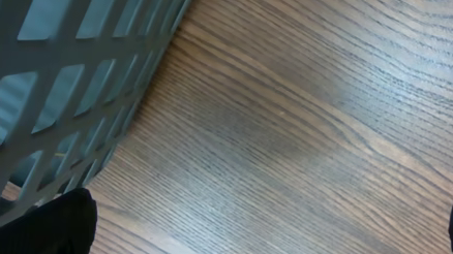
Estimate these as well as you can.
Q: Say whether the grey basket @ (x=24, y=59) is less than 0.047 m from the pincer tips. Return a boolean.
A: False
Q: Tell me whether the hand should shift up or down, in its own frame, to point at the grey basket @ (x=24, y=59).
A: Up
